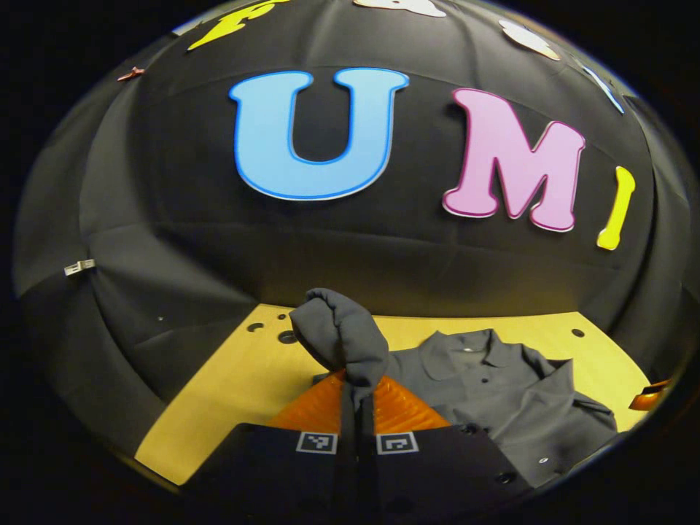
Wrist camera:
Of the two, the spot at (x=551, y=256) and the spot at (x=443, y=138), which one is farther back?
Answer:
the spot at (x=551, y=256)
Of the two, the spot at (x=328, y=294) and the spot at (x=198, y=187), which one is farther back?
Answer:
the spot at (x=198, y=187)
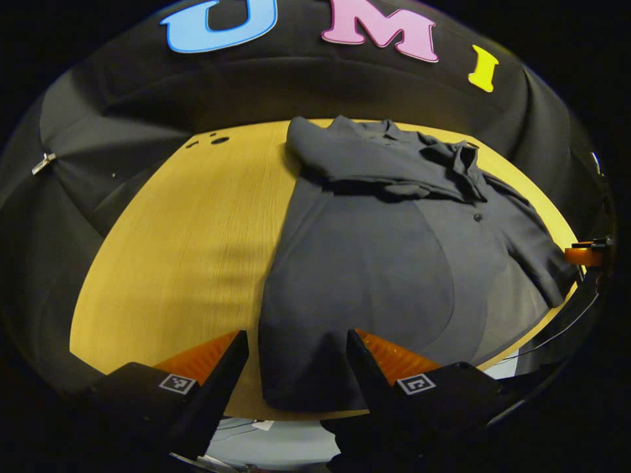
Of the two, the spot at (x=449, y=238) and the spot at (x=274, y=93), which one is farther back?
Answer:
the spot at (x=274, y=93)
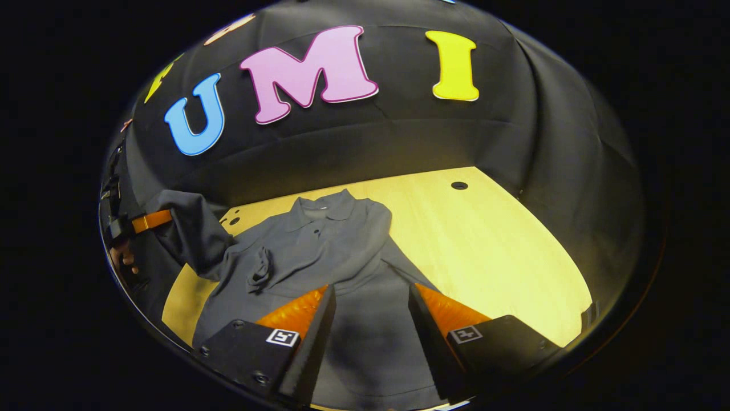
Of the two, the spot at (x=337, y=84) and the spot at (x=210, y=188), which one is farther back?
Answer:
the spot at (x=210, y=188)
